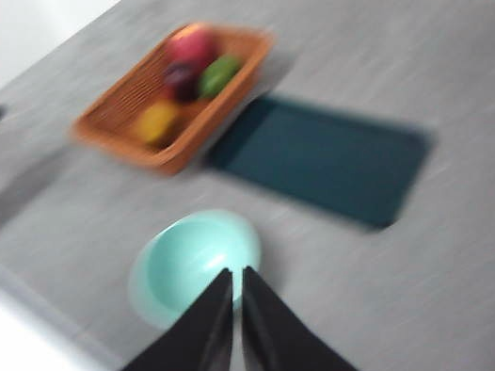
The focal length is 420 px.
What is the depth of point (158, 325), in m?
0.451
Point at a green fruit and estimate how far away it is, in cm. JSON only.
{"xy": [222, 70], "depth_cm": 63.1}
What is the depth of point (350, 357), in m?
0.392
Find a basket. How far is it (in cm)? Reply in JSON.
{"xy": [105, 126], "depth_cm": 64.5}
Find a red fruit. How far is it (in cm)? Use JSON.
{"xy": [191, 46], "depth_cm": 66.8}
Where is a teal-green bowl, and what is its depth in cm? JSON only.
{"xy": [186, 255], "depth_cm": 48.5}
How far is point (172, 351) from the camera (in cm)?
7.9
